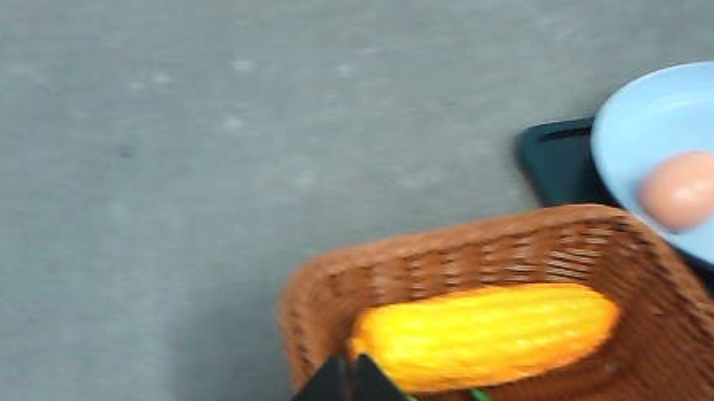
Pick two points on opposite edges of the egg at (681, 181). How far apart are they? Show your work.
Actual span ≈ 4.1 cm
Endpoints: (662, 162), (712, 213)
Span in the image = √((712 - 662)² + (213 - 162)²) = 71 px
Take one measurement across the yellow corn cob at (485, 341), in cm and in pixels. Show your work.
Actual span ≈ 4.5 cm
Endpoints: (476, 288), (493, 383)
Span in the image = √((493 - 476)² + (383 - 288)²) = 97 px
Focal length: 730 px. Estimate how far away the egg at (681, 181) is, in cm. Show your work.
Distance = focal length × actual span / span in the image = 730 × 4.1 / 71 = 42.2 cm
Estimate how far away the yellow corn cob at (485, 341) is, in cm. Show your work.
Distance = focal length × actual span / span in the image = 730 × 4.5 / 97 = 33.9 cm
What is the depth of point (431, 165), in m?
0.509
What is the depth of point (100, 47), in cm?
61.4
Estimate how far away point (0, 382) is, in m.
0.391
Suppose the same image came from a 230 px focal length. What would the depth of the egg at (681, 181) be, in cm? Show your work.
Distance = focal length × actual span / span in the image = 230 × 4.1 / 71 = 13.3 cm
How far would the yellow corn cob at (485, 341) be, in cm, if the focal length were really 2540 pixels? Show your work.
Distance = focal length × actual span / span in the image = 2540 × 4.5 / 97 = 117.8 cm
